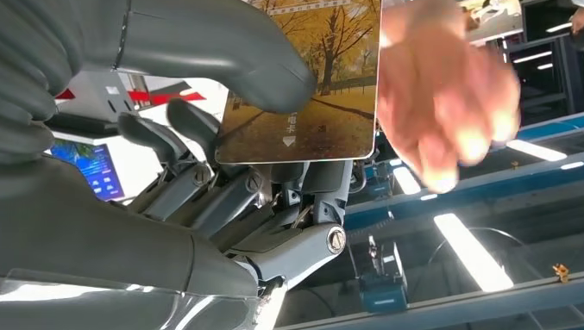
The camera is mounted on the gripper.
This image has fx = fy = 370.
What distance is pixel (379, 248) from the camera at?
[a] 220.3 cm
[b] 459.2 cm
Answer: [a] 220.3 cm
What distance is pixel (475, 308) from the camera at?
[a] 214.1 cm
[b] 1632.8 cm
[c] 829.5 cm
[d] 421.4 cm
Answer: [a] 214.1 cm
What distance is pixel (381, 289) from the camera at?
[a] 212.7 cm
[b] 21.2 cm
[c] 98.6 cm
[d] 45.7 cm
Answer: [a] 212.7 cm
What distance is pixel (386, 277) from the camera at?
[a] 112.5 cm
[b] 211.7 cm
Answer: [b] 211.7 cm
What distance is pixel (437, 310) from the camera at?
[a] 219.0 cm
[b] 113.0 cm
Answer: [a] 219.0 cm
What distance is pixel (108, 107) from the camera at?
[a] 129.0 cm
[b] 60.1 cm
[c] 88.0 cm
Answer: [a] 129.0 cm
